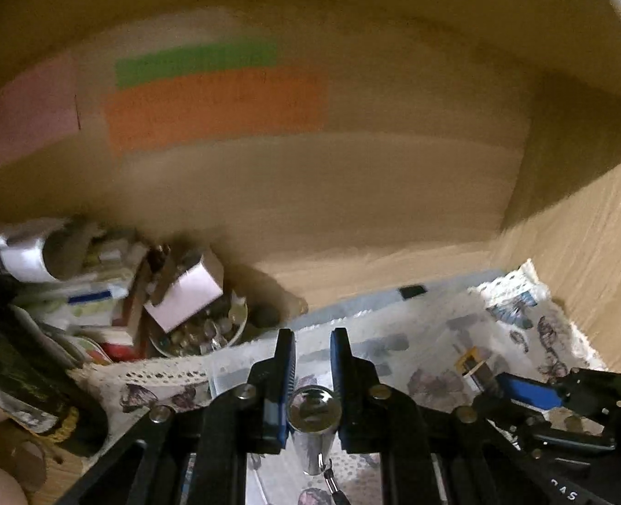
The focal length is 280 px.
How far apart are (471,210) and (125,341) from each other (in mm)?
443

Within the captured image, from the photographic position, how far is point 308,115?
239 millimetres

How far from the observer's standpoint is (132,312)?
20.3 centimetres

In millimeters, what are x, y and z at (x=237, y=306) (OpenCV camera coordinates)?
(-73, 53, 270)

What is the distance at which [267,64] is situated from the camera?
0.201 meters

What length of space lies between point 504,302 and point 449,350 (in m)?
0.134

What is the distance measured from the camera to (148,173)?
0.742 ft

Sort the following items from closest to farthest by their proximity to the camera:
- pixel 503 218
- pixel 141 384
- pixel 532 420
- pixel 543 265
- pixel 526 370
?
pixel 532 420
pixel 141 384
pixel 526 370
pixel 543 265
pixel 503 218

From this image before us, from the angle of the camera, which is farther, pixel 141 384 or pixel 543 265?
pixel 543 265

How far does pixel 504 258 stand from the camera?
0.386m

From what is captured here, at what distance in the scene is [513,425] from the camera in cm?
11.2

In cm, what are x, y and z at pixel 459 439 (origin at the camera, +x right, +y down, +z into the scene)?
(3.8, 4.7, 5.3)

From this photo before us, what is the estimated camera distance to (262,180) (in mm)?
265

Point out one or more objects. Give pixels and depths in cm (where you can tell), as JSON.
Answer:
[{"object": "dark bottle", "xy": [6, 364]}, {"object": "silver metal cylinder", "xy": [313, 421], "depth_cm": 7.0}]

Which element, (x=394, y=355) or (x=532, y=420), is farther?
(x=394, y=355)

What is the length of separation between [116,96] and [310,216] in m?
0.233

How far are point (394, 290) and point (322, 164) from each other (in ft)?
0.621

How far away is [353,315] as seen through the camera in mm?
303
